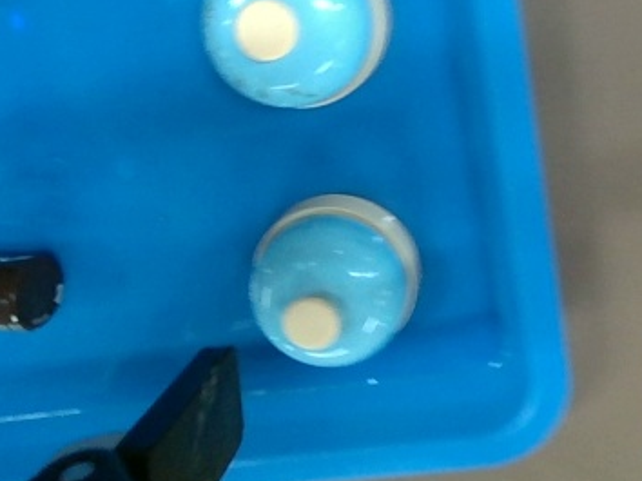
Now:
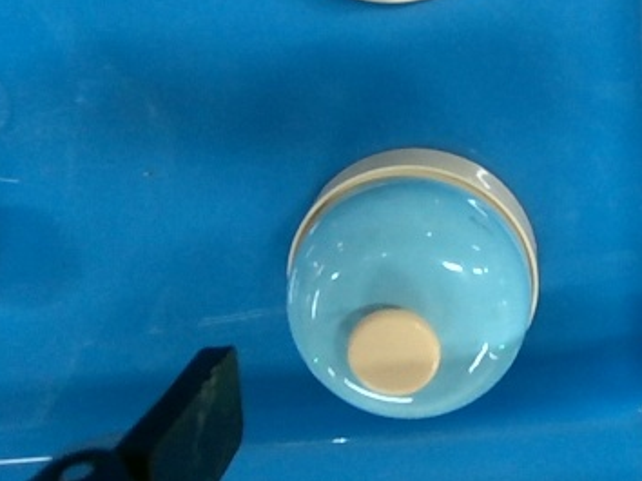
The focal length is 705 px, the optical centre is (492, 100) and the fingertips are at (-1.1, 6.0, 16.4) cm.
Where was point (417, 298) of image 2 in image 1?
[328, 291]
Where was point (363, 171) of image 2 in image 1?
[296, 211]
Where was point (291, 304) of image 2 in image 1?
[253, 296]
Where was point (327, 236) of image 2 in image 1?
[274, 253]
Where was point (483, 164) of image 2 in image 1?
[375, 200]
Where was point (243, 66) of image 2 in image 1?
[217, 147]
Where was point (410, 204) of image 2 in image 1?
[324, 232]
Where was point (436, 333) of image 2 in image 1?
[341, 312]
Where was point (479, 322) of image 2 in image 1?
[369, 304]
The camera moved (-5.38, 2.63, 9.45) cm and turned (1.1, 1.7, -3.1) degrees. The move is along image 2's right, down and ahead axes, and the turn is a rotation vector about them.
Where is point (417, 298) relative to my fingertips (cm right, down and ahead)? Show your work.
Match in image 1: (328, 291)
Lens distortion: small
With the camera's turn undone = (328, 291) rotated by (-1.1, -1.7, 3.1) degrees = (294, 297)
Shift in x = 294 - 417 = -123 px
Pixels from centre = 294 - 492 = -198 px
Depth = (focal length · move right - pixels from centre · move ahead) / shift = (705 · (-5.38) - (-198) · 9.45) / (-123) = (-3792.9 - (-1871.1)) / (-123) = -1921.8 / (-123) = 15.6 cm
Right of the camera = (x - centre x) · depth / focal length = (417 - 492) · 15.6 / 705 = -1.7 cm
Down from the camera = (y - centre y) · depth / focal length = (298 - 100) · 15.6 / 705 = 4.4 cm
Offset = (right, down, depth) - fingertips = (-1.7, 4.4, 15.6) - (-1.1, 6.0, 16.4) = (-0.6, -1.6, -0.8) cm
Is that point where the fingertips would close? maybe
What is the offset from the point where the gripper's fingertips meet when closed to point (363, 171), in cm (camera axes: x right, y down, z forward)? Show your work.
Match in image 1: (296, 211)
Lens distortion: small
With the camera's turn undone = (296, 211) rotated by (-1.1, -1.7, 3.1) degrees = (266, 214)
Shift in x = 266 - 363 = -97 px
Pixels from centre = 266 - 492 = -226 px
Depth = (focal length · move right - pixels from centre · move ahead) / shift = (705 · (-5.38) - (-226) · 9.45) / (-97) = (-3792.9 - (-2135.7)) / (-97) = -1657.2 / (-97) = 17.1 cm
Right of the camera = (x - centre x) · depth / focal length = (363 - 492) · 17.1 / 705 = -3.1 cm
Down from the camera = (y - centre y) · depth / focal length = (171 - 100) · 17.1 / 705 = 1.7 cm
Offset = (right, down, depth) - fingertips = (-3.1, 1.7, 17.1) - (-1.1, 6.0, 16.4) = (-2.0, -4.3, 0.7) cm
Is that point where the fingertips would close? no
